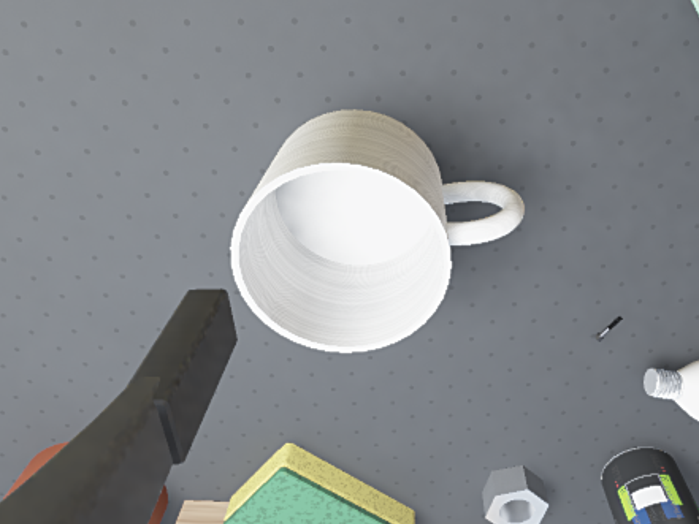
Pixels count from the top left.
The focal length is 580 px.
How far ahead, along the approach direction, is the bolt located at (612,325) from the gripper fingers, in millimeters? 183
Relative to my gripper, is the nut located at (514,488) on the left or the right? right
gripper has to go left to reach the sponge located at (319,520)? Yes.
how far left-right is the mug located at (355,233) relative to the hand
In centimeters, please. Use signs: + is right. -4.6
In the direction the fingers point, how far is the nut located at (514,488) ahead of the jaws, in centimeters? 16.9
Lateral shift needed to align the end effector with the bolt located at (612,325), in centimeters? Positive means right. 10.6
